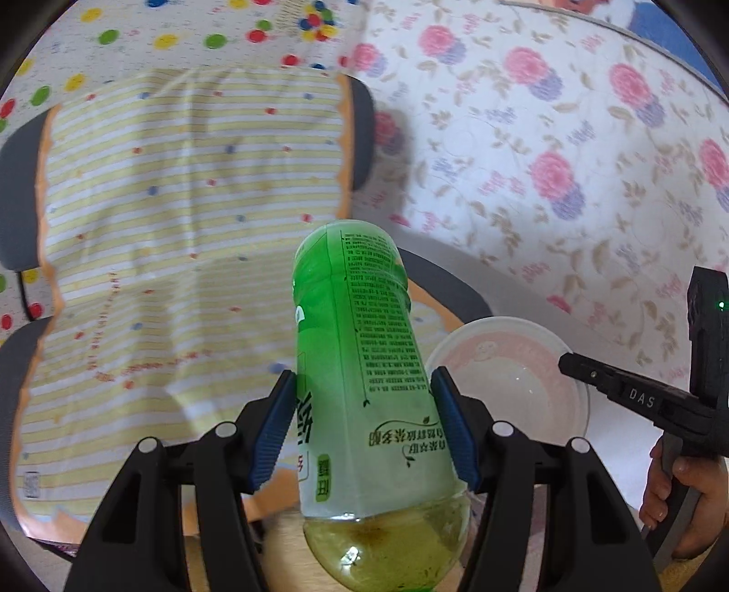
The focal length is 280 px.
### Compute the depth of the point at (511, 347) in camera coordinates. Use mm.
~224 millimetres

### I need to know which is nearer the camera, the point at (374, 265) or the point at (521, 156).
The point at (374, 265)

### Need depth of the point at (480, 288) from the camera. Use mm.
~693 millimetres

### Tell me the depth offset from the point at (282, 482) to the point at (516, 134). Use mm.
~289 millimetres

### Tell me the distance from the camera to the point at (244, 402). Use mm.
~210 millimetres

